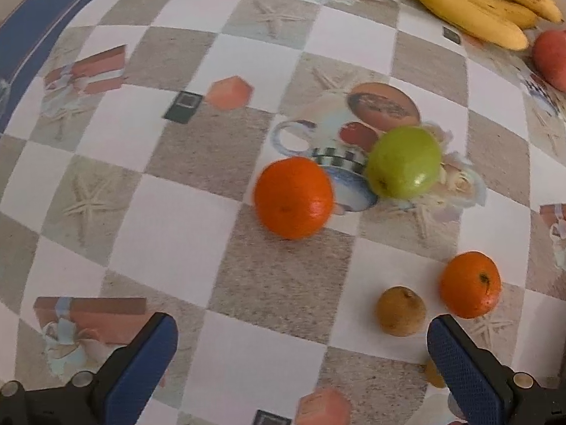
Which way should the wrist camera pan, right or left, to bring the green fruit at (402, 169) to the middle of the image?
Right.
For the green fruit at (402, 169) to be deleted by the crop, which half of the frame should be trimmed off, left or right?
Right.
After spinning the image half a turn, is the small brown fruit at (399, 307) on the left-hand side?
Yes.
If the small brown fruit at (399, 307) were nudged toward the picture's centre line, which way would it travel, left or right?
Left.
